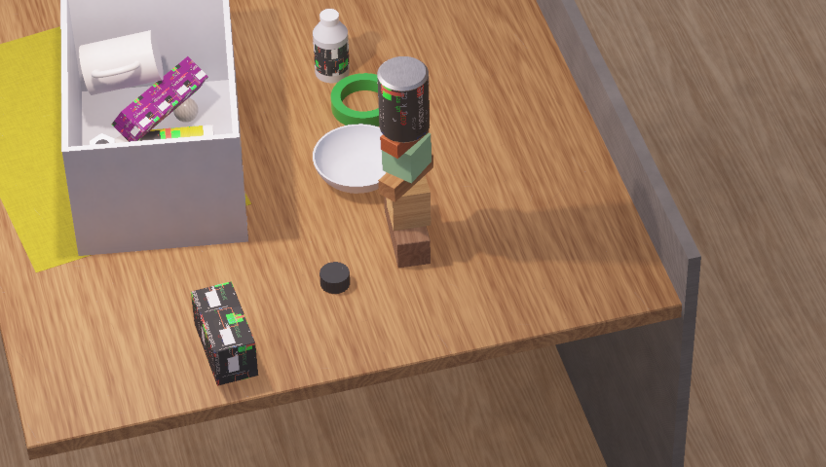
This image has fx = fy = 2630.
Q: I want to know how far the bottle at 330,48 is from the camera.
(a) 6.93 meters (b) 2.58 meters (c) 4.23 meters (d) 11.36 meters
A: (c) 4.23 meters
Q: I want to know how far the ball at 186,111 is from the camera.
(a) 1.57 meters (b) 4.19 meters (c) 6.84 meters (d) 2.56 meters
A: (b) 4.19 meters
Q: The can at 403,99: more than 3 meters from the lens or not?
(a) No (b) Yes
A: (b) Yes
Q: Need depth of the box at 160,100 from the camera.
(a) 6.01 meters (b) 4.11 meters
A: (b) 4.11 meters
Q: Now find how far the box at 160,100 is from the can at 403,99.
(a) 2.00 meters (b) 1.01 meters (c) 0.51 meters (d) 0.26 meters
A: (c) 0.51 meters
Q: Estimate how far from the lens pixel 131,32 is.
(a) 0.85 meters (b) 1.45 meters (c) 2.46 meters (d) 4.19 meters
A: (d) 4.19 meters
Q: Tell me how far it is between pixel 412,30 and pixel 158,221.
(a) 2.76 meters (b) 0.63 meters (c) 1.32 meters (d) 5.76 meters
A: (b) 0.63 meters
